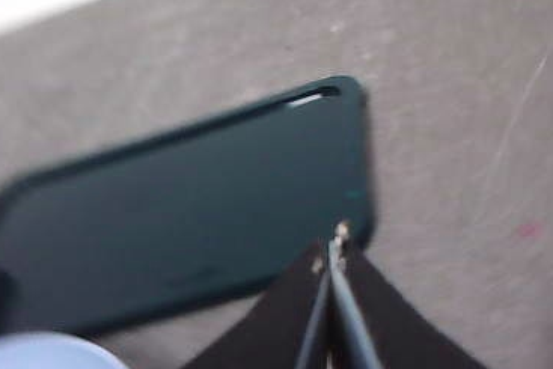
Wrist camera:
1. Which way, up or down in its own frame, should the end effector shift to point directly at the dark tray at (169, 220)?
Down.
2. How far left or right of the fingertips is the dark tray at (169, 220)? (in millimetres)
Left 88mm.
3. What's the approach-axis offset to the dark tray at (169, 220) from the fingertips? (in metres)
0.223m.
